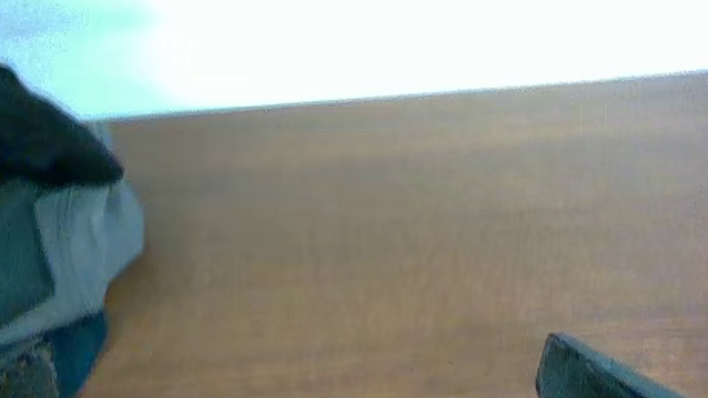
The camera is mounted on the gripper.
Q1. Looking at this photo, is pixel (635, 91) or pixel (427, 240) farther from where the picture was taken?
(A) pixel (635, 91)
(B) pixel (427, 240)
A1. (A) pixel (635, 91)

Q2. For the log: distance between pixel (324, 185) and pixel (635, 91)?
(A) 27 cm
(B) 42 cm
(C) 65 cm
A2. (B) 42 cm

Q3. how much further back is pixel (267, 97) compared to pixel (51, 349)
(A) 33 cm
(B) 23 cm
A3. (A) 33 cm

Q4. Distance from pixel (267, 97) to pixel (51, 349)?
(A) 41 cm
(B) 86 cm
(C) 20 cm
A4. (A) 41 cm

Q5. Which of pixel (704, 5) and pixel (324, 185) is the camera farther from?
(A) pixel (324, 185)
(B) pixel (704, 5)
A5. (B) pixel (704, 5)

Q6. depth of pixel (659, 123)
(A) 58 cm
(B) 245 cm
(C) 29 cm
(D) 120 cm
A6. (A) 58 cm

